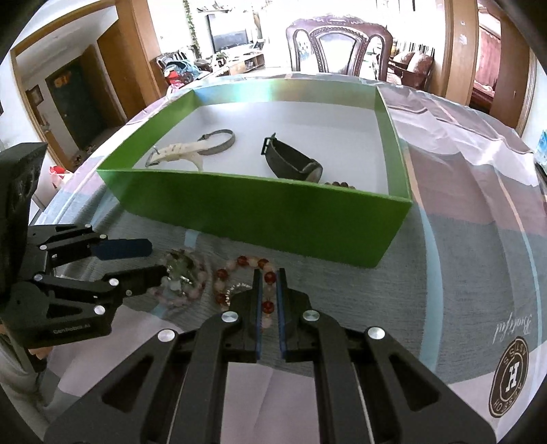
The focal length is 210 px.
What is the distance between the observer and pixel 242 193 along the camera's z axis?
11.9cm

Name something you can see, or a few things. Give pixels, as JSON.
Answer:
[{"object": "grey bangle", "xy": [219, 143]}, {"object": "striped cloth", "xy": [479, 239]}, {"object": "black watch strap", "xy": [294, 162]}, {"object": "carved wooden chair", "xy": [342, 44]}, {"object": "red-and-pink bead bracelet", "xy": [239, 265]}, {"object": "pink-green bead bracelet", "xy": [185, 273]}]

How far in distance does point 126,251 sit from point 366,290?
0.658 feet

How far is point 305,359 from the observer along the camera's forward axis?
0.066 metres

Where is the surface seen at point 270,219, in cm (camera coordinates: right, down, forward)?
(0.0, -0.2, 13.1)

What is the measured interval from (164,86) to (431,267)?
3.554 metres

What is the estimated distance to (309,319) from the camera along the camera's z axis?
7.7 cm

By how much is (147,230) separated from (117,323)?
102mm

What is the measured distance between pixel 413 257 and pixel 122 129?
709 millimetres

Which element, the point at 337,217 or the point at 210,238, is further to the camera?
the point at 210,238

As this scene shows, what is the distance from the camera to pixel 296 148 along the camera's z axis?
0.243 metres

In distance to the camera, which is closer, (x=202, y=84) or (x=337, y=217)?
(x=337, y=217)

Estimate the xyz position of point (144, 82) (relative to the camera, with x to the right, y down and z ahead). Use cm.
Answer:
(-194.2, -215.3, 226.9)

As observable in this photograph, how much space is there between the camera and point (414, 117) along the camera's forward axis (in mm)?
286

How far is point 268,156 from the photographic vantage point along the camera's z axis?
20.6 centimetres

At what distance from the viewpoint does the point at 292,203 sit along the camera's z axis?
11.3 cm

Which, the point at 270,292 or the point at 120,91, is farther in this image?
the point at 120,91

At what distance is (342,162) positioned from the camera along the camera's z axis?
0.711ft
